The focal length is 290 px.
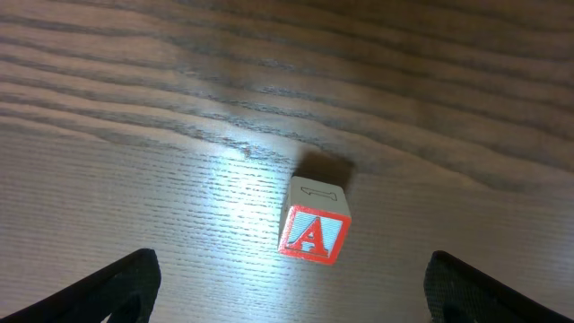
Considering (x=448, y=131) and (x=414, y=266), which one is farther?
(x=414, y=266)

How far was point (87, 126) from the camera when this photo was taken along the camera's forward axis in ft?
0.493

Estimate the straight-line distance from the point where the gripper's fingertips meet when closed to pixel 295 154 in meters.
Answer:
0.071

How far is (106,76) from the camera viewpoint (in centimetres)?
14.0

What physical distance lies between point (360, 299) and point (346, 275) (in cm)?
2.4

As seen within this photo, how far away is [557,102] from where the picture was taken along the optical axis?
14.3 cm

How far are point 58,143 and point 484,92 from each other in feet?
0.723

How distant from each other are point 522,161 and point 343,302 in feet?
0.451

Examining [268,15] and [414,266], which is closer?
[268,15]

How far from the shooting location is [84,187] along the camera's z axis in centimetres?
16.4

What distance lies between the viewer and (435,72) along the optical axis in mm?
138

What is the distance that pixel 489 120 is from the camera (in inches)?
5.77

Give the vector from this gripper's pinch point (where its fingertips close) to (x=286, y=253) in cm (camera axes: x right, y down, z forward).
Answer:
(0.0, 1.1, 4.8)

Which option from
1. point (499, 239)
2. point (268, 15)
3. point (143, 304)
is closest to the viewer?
point (143, 304)

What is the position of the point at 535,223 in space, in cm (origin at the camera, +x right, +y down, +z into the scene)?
(14.7, 3.7, 17.1)

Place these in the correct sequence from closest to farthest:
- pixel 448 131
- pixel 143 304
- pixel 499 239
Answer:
pixel 143 304 < pixel 448 131 < pixel 499 239

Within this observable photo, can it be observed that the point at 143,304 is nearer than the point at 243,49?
Yes

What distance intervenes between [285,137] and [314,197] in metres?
0.034

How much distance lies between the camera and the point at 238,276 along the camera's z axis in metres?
0.190

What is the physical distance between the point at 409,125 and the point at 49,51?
7.00 inches

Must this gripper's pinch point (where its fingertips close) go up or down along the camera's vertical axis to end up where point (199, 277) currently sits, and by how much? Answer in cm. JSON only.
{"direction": "down", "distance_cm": 4.2}

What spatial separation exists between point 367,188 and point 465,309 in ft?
0.301

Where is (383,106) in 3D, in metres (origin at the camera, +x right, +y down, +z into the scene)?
(0.047, -0.028, 0.145)

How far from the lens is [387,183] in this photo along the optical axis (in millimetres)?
161

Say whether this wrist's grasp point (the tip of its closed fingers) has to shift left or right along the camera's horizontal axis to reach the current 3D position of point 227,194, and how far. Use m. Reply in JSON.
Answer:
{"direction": "left", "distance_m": 0.034}

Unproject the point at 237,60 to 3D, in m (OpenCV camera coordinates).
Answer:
(-0.024, -0.048, 0.137)

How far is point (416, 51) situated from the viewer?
134 mm
